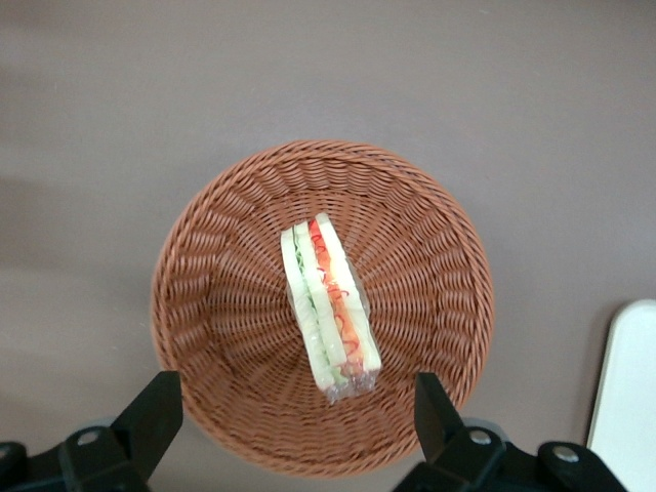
Say the depth of the spot at x=475, y=209. Give it in meters.
Close to 0.393 m.
closer to camera: the spot at x=136, y=325 or the spot at x=139, y=422?
That would be the spot at x=139, y=422.
What's the depth of the spot at x=375, y=429 in this frame (meters)?
Maybe 0.367 m.
